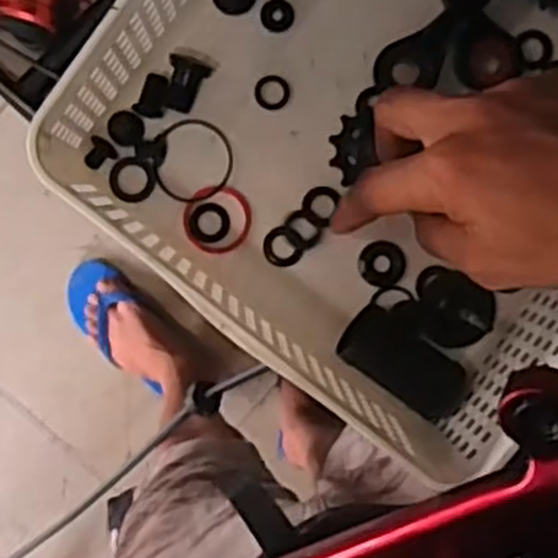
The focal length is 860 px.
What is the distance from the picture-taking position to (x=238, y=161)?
432 mm

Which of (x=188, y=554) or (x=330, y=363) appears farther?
(x=188, y=554)

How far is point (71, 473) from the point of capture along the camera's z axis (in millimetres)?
1376

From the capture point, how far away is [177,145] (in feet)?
1.411

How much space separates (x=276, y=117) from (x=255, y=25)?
1.90 inches

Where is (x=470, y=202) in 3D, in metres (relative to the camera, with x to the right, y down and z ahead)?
(0.074, -0.030, 0.339)

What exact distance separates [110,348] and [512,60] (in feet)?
3.227

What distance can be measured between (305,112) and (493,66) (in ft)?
0.319

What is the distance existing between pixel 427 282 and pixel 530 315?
2.02 inches

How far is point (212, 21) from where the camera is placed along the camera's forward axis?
428 millimetres

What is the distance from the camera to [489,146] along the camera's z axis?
1.099 feet

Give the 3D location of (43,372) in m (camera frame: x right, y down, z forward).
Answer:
(-0.381, 0.150, 1.377)

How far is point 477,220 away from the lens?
340mm

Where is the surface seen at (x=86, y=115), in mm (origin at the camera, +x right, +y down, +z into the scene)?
(-95, -81, 414)

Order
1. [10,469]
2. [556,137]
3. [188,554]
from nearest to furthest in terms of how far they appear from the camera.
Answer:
[556,137] < [188,554] < [10,469]

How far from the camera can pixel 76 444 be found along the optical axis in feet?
4.609

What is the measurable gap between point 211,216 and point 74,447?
1050mm

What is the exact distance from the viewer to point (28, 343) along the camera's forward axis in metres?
1.367

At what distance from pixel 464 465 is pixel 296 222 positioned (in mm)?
140

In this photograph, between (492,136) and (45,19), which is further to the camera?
(45,19)

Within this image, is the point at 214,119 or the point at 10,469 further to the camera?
the point at 10,469

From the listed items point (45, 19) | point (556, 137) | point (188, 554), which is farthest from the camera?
point (188, 554)

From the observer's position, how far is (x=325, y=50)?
431mm
